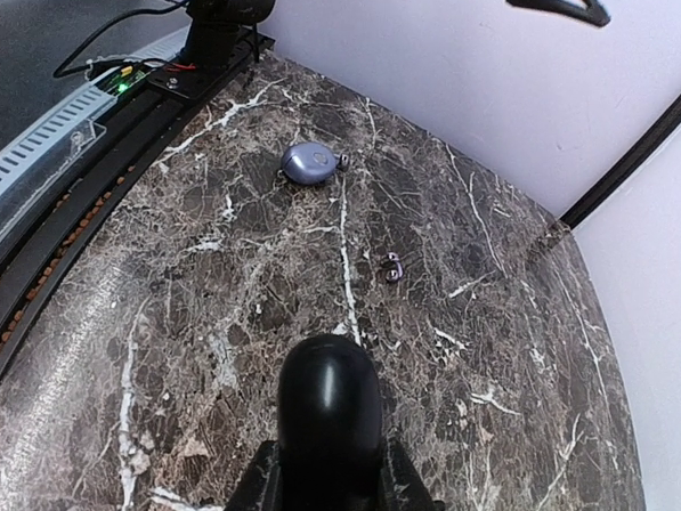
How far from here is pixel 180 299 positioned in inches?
10.08

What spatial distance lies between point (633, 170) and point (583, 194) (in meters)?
0.13

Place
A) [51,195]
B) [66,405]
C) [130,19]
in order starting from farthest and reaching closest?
[130,19], [51,195], [66,405]

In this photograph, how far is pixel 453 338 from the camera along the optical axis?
0.36m

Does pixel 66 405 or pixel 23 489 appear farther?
pixel 66 405

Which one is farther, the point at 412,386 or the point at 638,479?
the point at 638,479

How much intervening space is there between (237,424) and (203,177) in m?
0.22

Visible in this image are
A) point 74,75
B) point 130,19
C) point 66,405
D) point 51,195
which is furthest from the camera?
point 130,19

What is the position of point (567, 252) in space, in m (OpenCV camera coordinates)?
(0.424, -0.006, 0.648)

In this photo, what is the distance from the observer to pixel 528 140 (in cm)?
68.7

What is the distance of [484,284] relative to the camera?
1.456ft

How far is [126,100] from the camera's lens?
34.9 centimetres

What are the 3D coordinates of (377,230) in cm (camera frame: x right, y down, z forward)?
(3.8, -2.5, 40.6)

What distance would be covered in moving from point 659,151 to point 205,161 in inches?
32.69

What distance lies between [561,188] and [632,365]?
1.328 feet

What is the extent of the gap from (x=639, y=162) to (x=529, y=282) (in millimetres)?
446

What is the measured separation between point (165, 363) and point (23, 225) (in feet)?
0.50

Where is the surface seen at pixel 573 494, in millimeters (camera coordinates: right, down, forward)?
(246, 247, 306)

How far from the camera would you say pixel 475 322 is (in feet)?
1.29

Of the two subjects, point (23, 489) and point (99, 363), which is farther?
point (99, 363)

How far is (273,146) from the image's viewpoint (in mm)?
414

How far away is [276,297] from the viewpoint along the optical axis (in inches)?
11.68

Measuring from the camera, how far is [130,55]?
39.7cm
